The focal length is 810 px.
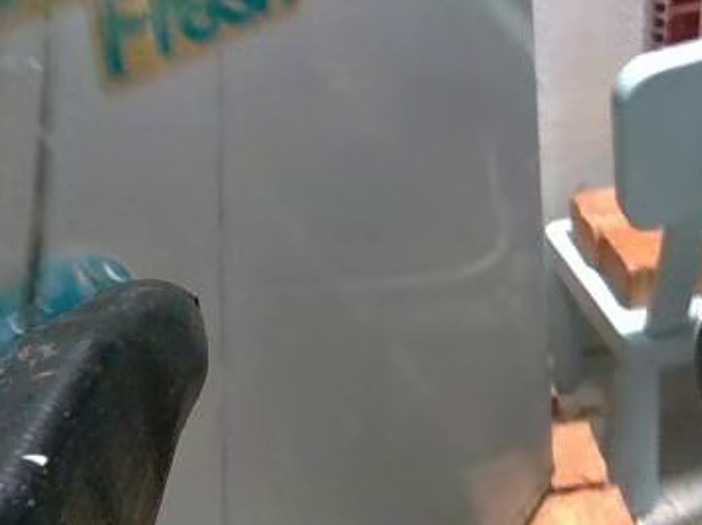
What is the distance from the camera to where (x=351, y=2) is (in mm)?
411

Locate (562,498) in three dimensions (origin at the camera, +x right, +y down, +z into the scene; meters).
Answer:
(0.225, 0.250, 0.835)

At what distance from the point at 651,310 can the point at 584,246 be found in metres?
0.16

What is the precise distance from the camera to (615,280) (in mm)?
902

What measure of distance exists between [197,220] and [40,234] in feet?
0.25

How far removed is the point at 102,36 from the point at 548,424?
612mm

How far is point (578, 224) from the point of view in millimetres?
979

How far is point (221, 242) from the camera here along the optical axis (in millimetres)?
360

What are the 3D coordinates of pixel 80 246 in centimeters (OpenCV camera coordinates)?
(-9.6, -0.5, 29.6)

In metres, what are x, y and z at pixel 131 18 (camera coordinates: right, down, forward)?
(-0.082, -0.093, 0.313)

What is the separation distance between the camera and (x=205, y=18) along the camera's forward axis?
1.108 feet

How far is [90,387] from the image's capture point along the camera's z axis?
0.07 m

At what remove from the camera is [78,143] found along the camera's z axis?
29.3 centimetres

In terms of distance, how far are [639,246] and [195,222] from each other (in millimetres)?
658

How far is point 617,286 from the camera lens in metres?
0.90

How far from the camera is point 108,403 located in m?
0.07
